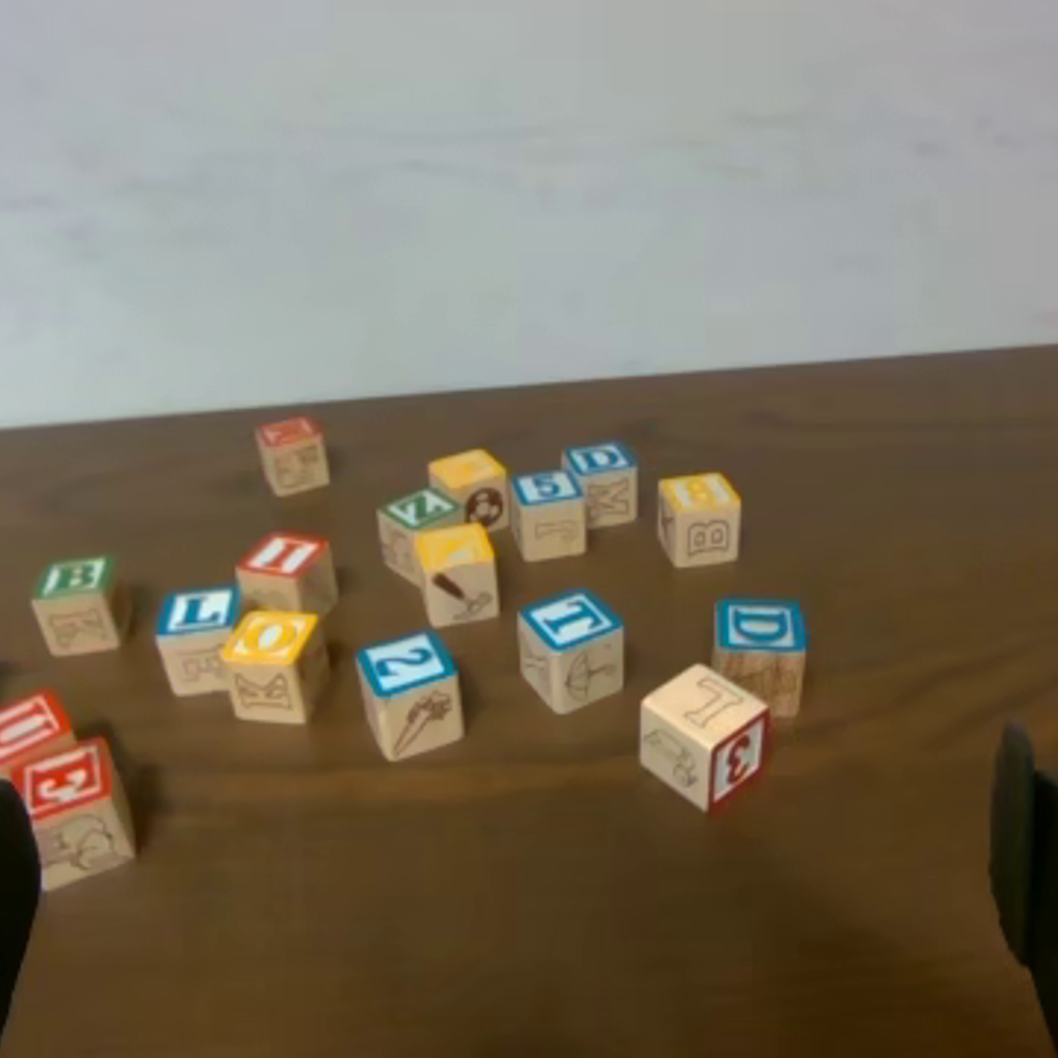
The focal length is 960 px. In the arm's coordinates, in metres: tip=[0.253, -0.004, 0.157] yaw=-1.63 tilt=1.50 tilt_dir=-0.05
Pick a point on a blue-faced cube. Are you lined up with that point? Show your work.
Blue-faced cube: at (565, 627)
Where the gripper would land if lowered vertically: below the picture
Offset right in the picture ~ 0.008 m
Offset up in the picture ~ 0.222 m
Picture right, in the arm's axes = (cos(yaw), sin(yaw)) = (cos(-1.63), sin(-1.63)) = (-0.059, -0.998)
Picture up, in the arm's axes = (-sin(yaw), cos(yaw)) = (0.998, -0.059)
Move = offset right * picture right + offset up * picture up = 0.008 * (-0.059, -0.998) + 0.222 * (0.998, -0.059) = (0.221, -0.021) m
Goal = tip + move = (0.253, -0.004) + (0.221, -0.021) = (0.474, -0.025) m
Distance to move = sqrt(0.221**2 + (-0.021)**2) = 0.222 m
Lined up (within 0.02 m)? 0.222 >= 0.02, so no
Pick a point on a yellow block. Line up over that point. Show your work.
Yellow block: at (271, 633)
Where the gripper would land if lowered vertically: below the picture
Offset right in the picture ~ -0.100 m
Offset up in the picture ~ 0.223 m
Picture right, in the arm's axes = (cos(yaw), sin(yaw)) = (cos(-1.63), sin(-1.63)) = (-0.059, -0.998)
Picture up, in the arm's axes = (-sin(yaw), cos(yaw)) = (0.998, -0.059)
Move = offset right * picture right + offset up * picture up = -0.100 * (-0.059, -0.998) + 0.223 * (0.998, -0.059) = (0.228, 0.087) m
Goal = tip + move = (0.253, -0.004) + (0.228, 0.087) = (0.481, 0.083) m
Distance to move = sqrt(0.228**2 + 0.087**2) = 0.244 m
Lined up already (within 0.02 m)? 0.244 >= 0.02, so no
